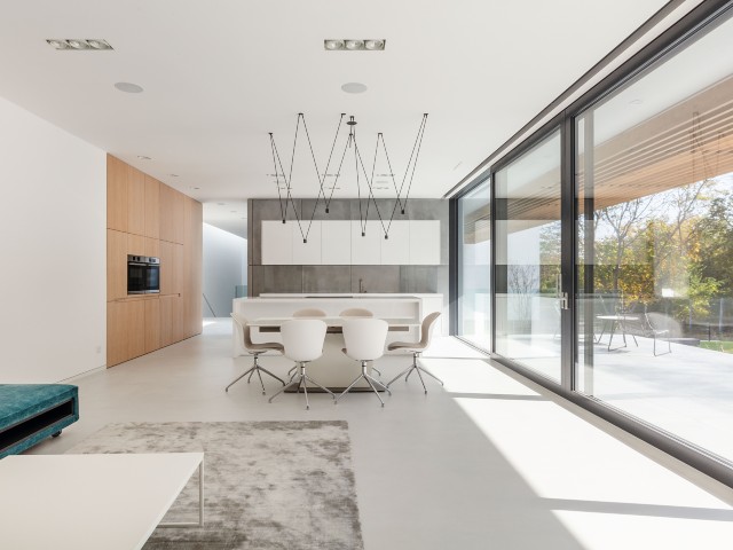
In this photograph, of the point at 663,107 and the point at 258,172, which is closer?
the point at 663,107

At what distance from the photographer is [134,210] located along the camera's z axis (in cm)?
761

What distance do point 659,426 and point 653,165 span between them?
6.21 feet

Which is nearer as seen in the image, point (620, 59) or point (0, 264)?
point (620, 59)

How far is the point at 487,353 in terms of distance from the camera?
7.88 meters

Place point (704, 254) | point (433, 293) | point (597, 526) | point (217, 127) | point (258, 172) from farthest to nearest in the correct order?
1. point (433, 293)
2. point (258, 172)
3. point (217, 127)
4. point (704, 254)
5. point (597, 526)

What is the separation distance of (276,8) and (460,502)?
3.12 m

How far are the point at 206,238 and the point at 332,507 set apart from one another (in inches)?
590

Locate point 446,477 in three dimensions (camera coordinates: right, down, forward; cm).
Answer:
(48, 122, 304)

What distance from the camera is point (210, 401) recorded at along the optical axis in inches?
194

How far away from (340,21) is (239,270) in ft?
54.3

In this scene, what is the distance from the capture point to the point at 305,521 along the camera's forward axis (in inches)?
96.3

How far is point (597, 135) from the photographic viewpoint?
4.52 metres

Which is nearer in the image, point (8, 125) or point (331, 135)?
point (8, 125)

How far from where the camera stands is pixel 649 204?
12.0 ft

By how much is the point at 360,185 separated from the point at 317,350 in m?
4.80

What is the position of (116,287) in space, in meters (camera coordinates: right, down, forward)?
(-3.47, 0.17, 6.98)

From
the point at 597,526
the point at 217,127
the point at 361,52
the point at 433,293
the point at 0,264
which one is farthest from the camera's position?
the point at 433,293

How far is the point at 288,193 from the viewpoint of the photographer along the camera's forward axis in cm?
977

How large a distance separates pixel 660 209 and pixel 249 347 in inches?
160

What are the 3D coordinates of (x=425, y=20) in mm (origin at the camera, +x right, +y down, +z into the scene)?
(390, -1683, 3326)

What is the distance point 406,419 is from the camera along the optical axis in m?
4.29

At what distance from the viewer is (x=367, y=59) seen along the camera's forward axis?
3.91 metres
